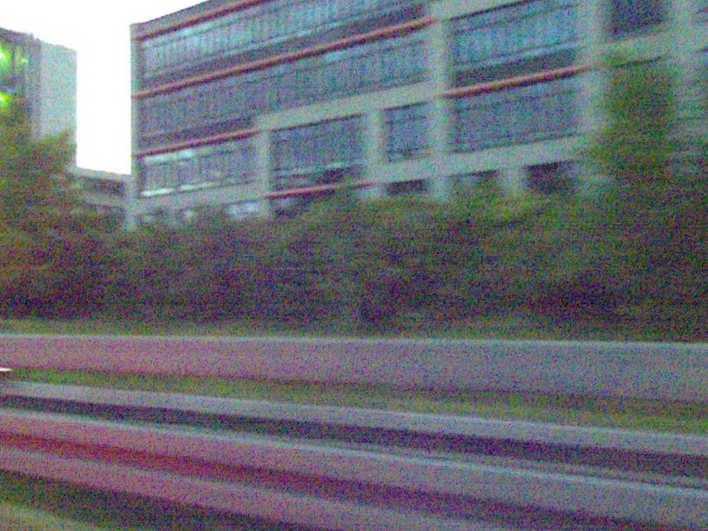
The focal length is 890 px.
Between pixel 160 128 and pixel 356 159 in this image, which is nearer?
pixel 356 159

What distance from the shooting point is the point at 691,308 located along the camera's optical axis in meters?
21.9

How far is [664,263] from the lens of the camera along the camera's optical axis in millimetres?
22007

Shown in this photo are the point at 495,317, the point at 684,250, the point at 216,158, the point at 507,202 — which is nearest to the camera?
the point at 684,250

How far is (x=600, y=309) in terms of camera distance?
26.1 m

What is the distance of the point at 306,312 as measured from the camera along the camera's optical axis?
31.8 m

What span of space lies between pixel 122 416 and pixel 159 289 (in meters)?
23.9

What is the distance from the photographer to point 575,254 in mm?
25806

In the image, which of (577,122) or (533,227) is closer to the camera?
(533,227)

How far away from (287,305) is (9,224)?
13436 mm

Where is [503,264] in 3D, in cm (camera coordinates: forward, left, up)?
(2801, -451, 2)

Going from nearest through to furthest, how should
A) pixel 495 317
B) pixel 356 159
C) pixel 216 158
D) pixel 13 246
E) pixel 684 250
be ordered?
1. pixel 684 250
2. pixel 495 317
3. pixel 13 246
4. pixel 356 159
5. pixel 216 158

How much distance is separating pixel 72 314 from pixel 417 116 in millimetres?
18445

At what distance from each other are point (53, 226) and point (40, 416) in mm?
26199

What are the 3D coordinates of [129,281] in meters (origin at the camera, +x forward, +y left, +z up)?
(36.32, 9.45, -0.66)

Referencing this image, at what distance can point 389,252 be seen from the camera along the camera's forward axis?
30675 mm

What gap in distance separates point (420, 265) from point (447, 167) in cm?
1129

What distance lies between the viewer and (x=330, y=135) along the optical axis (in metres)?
43.7

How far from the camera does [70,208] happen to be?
37042 millimetres

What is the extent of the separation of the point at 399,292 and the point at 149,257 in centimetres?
945

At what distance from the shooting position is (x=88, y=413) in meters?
12.8

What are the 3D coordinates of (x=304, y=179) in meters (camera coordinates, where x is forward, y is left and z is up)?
(44.34, 2.56, 4.17)

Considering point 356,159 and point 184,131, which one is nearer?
point 356,159
